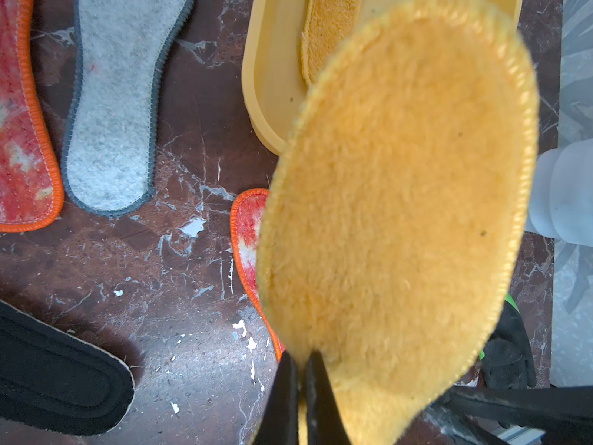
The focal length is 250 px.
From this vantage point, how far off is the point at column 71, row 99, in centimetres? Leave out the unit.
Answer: 19.9
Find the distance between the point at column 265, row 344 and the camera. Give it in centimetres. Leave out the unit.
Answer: 25.9
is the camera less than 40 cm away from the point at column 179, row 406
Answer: yep
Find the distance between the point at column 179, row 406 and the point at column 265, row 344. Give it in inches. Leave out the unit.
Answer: 3.6
